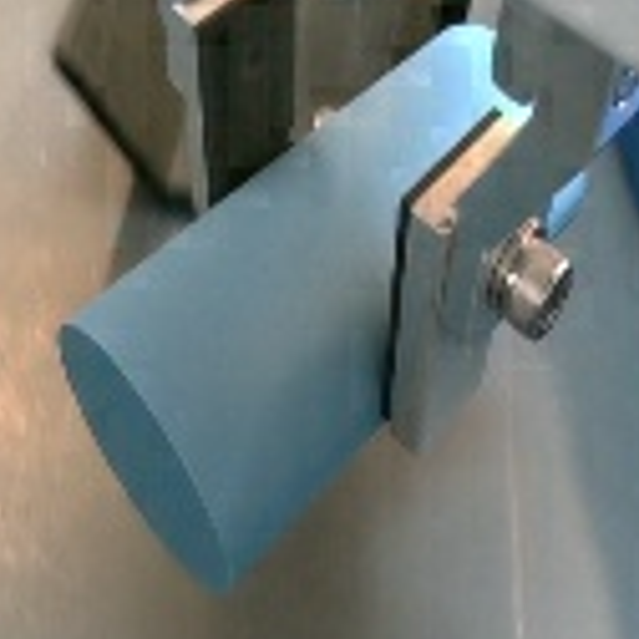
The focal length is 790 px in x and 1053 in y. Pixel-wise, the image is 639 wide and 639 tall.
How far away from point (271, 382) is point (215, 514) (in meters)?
0.019

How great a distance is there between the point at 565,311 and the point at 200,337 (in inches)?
5.30

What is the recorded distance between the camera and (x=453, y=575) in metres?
0.182

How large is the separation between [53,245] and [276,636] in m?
0.111

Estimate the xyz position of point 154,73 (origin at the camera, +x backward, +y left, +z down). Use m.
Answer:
(-0.246, 0.050, -0.055)

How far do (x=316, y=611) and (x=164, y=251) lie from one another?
71mm

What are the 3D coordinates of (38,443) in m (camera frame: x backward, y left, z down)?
(-0.192, 0.069, 0.023)

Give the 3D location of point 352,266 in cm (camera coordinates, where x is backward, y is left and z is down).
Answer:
(-14.4, -0.6, -0.7)

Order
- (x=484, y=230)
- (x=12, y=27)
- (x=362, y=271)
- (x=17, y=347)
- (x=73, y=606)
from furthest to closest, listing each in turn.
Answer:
1. (x=12, y=27)
2. (x=17, y=347)
3. (x=73, y=606)
4. (x=362, y=271)
5. (x=484, y=230)

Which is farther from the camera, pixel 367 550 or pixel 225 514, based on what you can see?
pixel 367 550

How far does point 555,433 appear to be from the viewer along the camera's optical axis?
0.207 meters

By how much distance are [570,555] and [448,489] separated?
31mm

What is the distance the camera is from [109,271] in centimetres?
22.4

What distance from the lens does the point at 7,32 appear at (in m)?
0.279

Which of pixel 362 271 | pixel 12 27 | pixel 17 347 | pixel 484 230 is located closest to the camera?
pixel 484 230

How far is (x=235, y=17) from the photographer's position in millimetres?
150

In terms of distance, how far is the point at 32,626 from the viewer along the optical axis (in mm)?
167

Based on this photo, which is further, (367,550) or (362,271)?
(367,550)

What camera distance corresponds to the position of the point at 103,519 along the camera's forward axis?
0.598 feet

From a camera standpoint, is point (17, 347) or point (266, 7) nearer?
point (266, 7)

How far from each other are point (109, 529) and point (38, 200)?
0.091 meters

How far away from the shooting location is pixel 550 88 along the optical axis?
0.102 metres

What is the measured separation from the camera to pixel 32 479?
7.34 inches
